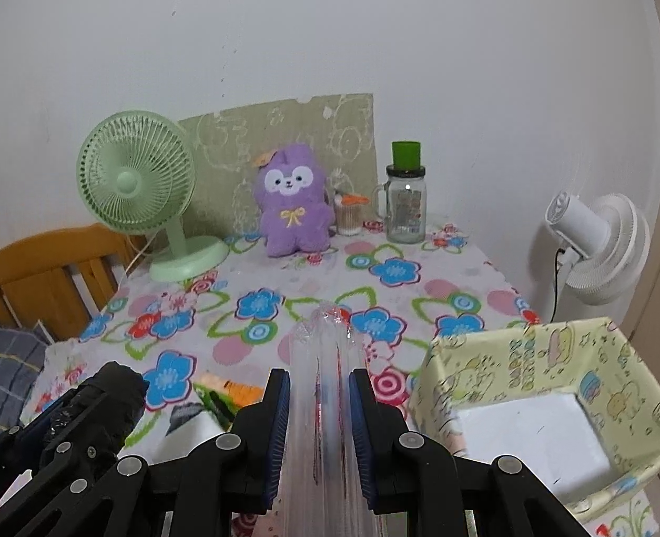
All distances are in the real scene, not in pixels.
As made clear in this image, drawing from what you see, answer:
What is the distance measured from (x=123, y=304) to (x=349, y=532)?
0.575 metres

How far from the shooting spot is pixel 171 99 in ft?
1.869

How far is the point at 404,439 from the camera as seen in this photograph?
0.240ft

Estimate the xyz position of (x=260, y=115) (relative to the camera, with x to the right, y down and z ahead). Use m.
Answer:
(-0.140, -0.320, 0.611)

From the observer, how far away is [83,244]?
2.158 feet

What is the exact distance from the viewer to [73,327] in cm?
77.8

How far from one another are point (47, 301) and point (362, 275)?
0.956 metres

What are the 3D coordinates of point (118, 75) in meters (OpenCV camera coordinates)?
(-0.463, -0.451, 0.518)

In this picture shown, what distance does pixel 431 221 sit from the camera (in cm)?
69.4

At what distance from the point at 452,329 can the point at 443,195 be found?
428mm

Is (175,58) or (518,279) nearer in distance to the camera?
(175,58)

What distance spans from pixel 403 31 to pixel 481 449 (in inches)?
28.44

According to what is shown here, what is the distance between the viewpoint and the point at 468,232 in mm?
760

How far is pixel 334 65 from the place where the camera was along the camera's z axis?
1.872ft

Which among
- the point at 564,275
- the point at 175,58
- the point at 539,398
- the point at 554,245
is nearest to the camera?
the point at 539,398

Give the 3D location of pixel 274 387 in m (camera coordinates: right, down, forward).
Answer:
(-0.018, 0.039, 0.100)

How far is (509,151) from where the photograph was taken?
662mm

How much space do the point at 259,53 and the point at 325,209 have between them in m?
0.360

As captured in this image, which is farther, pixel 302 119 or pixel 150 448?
pixel 302 119

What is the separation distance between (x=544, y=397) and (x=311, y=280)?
376mm

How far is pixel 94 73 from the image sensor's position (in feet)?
1.644

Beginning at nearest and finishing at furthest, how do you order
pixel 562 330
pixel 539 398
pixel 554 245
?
1. pixel 562 330
2. pixel 539 398
3. pixel 554 245

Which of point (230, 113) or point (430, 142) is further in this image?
point (430, 142)
